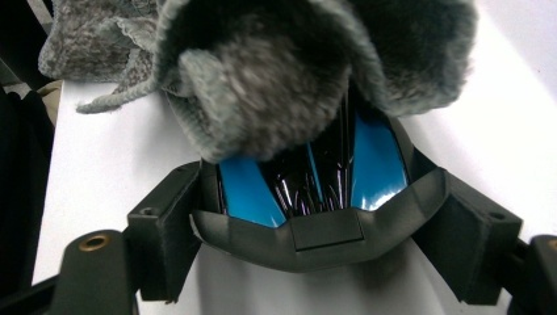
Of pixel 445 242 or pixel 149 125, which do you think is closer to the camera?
pixel 445 242

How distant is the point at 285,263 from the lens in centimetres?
6.5

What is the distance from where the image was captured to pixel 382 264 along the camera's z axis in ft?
0.32

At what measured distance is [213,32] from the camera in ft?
0.25

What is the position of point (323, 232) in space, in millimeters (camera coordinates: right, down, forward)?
(11, 18, 66)

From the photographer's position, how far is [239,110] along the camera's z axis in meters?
0.08

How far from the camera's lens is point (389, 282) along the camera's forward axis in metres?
0.10

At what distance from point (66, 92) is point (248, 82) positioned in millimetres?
116

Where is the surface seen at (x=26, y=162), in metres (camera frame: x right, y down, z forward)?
(-0.176, 0.003, 0.199)

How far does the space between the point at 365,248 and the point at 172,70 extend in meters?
0.07

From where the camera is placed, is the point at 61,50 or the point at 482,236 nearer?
the point at 482,236

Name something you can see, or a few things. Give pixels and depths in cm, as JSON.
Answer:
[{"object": "glossy blue-black toy", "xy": [309, 173], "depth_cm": 7.8}]

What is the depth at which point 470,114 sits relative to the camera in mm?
121

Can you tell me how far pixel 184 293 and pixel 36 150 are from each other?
7.78 inches

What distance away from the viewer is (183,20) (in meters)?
0.07

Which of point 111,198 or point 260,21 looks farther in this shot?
point 111,198

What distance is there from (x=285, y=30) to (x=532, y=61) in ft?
0.43

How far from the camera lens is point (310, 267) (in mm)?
63
